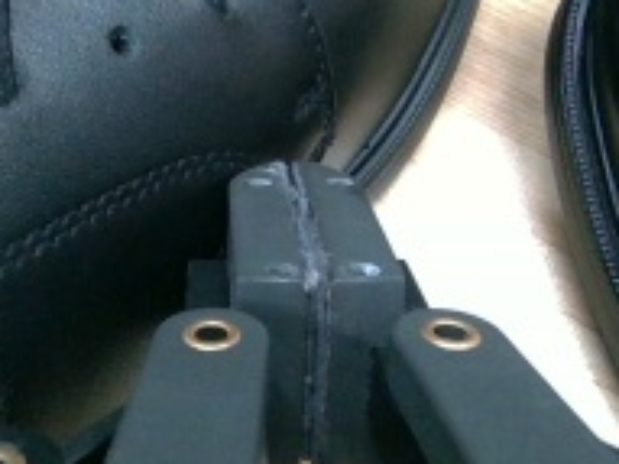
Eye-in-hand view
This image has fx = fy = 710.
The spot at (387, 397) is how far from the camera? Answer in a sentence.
That's 80 millimeters.
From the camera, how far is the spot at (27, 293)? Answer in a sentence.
Its depth is about 77 millimeters.
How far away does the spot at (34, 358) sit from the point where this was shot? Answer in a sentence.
It's 80 millimeters away.
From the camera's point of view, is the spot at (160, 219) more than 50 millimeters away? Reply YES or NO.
YES
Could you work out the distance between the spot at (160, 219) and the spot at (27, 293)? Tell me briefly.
Somewhere around 20 millimeters.
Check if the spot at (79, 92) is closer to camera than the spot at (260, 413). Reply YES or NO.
NO
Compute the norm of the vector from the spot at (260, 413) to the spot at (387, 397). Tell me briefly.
Straight line: 22 millimeters.
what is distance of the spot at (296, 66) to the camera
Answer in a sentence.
It's about 107 millimeters away.
